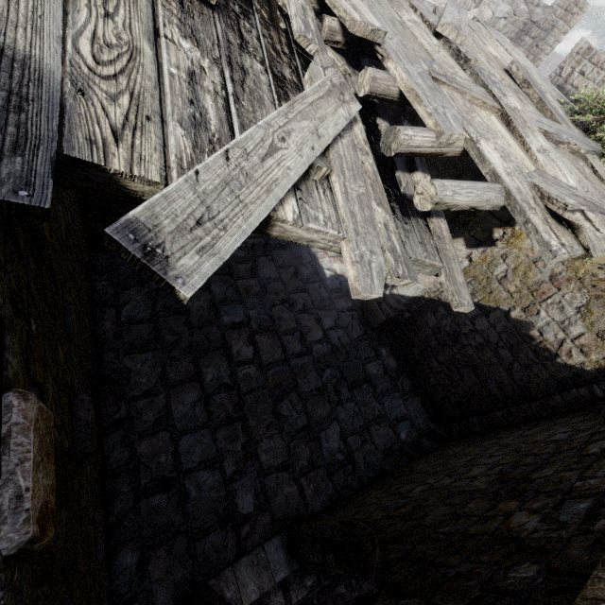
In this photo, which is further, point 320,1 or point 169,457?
point 169,457

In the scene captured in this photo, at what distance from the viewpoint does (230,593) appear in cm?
559

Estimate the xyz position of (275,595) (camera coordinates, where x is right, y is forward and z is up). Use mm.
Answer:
(-530, 5945, -5750)

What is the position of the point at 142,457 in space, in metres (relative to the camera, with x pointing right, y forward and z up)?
(-3.35, 6.32, -3.23)

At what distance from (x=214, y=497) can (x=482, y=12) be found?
2405 centimetres

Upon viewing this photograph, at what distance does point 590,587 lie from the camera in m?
1.76

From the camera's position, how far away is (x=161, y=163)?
2.01 m

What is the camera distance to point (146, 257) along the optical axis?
170 centimetres

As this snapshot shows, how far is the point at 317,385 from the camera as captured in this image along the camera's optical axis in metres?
8.85

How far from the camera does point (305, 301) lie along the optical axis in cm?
1048

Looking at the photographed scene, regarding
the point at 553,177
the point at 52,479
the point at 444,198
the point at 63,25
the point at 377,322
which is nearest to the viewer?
the point at 52,479

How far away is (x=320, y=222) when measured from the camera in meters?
2.98

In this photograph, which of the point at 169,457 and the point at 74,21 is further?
the point at 169,457

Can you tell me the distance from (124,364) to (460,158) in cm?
1013

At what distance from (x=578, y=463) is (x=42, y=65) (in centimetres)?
630

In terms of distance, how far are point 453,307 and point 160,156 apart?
4354mm

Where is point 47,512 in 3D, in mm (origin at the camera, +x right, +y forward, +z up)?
(-1100, 1306, -908)

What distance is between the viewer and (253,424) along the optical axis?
759 centimetres

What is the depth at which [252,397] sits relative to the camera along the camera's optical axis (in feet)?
26.1

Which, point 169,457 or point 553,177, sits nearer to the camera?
point 553,177

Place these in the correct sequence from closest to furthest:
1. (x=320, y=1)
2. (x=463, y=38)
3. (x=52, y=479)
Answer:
(x=52, y=479) < (x=320, y=1) < (x=463, y=38)

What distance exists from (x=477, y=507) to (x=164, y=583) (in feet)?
18.1

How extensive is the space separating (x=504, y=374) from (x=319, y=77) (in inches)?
322
